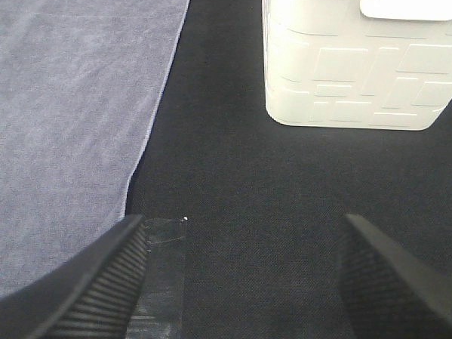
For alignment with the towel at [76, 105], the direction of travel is left.
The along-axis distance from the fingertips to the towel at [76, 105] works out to 15 inches.
